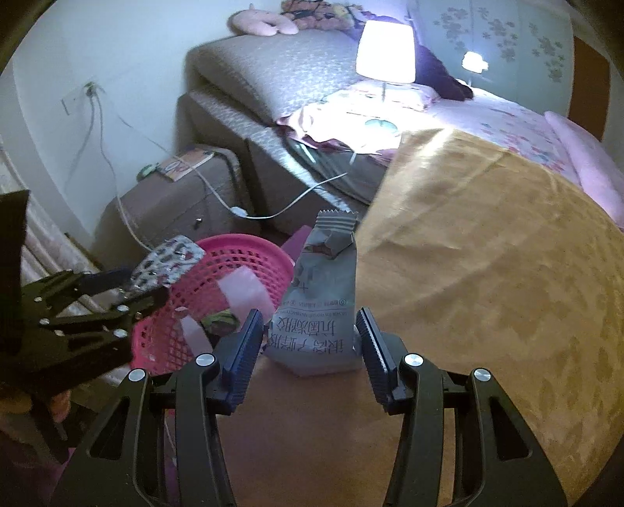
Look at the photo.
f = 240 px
### How far back from the lens is the spot at pixel [409, 357]?
about 73 mm

### Give me the range from the camera to the spot at pixel [181, 84].
about 725 mm

### Depth reading at the spot at pixel [334, 101]?
about 801 mm

### Now determine: the spot at pixel [403, 109] or the spot at pixel [397, 292], which is farther from the camera?
the spot at pixel [403, 109]

### Need depth of the spot at pixel [307, 228] from the camera.
about 531 mm

### dist the spot at pixel [403, 109] to the spot at pixel [334, 101]?
about 275 mm

### What is the distance between the camera and the spot at pixel [424, 189]?
about 192 mm

